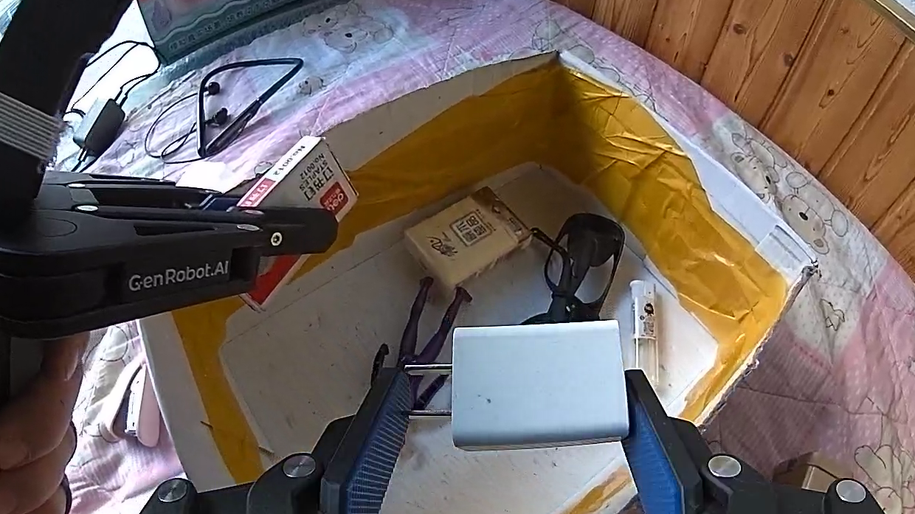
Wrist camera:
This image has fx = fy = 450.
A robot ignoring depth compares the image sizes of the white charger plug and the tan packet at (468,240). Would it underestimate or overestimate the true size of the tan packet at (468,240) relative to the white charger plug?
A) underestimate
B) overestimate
A
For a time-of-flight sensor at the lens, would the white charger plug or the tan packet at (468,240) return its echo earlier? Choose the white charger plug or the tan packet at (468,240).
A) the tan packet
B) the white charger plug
B
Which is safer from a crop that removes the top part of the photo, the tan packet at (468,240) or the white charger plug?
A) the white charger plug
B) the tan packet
A
